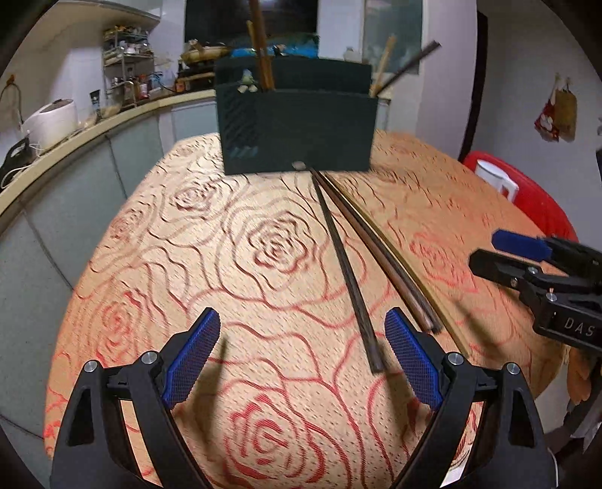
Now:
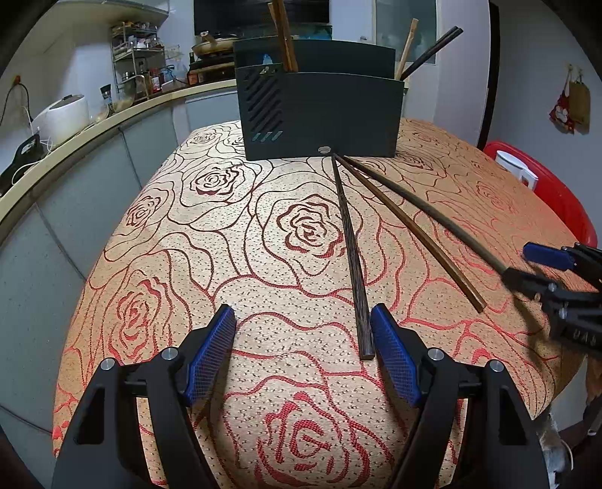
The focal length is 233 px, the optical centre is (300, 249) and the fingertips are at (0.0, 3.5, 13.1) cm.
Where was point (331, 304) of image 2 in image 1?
[292, 317]
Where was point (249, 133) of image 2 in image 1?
[226, 150]
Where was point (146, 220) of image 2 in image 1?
[129, 234]
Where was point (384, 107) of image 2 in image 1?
[358, 123]
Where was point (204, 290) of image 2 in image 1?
[180, 301]
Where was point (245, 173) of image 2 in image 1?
[221, 189]
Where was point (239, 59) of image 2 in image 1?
[219, 76]
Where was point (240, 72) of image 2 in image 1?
[220, 90]
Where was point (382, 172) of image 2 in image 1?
[353, 187]
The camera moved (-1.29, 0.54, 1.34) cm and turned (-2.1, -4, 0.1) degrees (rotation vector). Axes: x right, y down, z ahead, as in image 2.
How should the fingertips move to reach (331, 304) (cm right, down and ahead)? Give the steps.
In image 1: (292, 317)
Lens distortion: small
Corrected for the turn = (292, 317) rotated by (2.1, 4, -0.1) degrees = (308, 308)
Disparity in x = 308 - 331 = -23 px
Pixels from centre = 308 - 300 = 8 px
Depth = (focal length * move right - pixels from centre * move ahead) / disparity = (233 * (-1.29) - 8 * 1.34) / (-23) = (-300.57 - 10.72) / (-23) = -311.29 / (-23) = 13.5 cm
Right of the camera = (x - centre x) * depth / focal length = (331 - 300) * 13.5 / 233 = 1.8 cm
Down from the camera = (y - centre y) * depth / focal length = (304 - 249) * 13.5 / 233 = 3.2 cm
From the fingertips = (right, down, depth) - fingertips = (1.8, 3.2, 13.5) - (0.0, 3.5, 13.1) = (1.8, -0.3, 0.4) cm
Between the fingers? maybe
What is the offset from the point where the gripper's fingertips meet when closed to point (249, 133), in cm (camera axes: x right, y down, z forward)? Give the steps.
In image 1: (226, 150)
Lens distortion: too large to triangulate
Depth ~ 26.0 cm
Right of the camera ~ -6.3 cm
Down from the camera ~ -14.5 cm
From the fingertips = (right, down, depth) - fingertips = (-6.3, -14.5, 26.0) - (0.0, 3.5, 13.1) = (-6.3, -18.0, 12.9) cm
Between the fingers? no
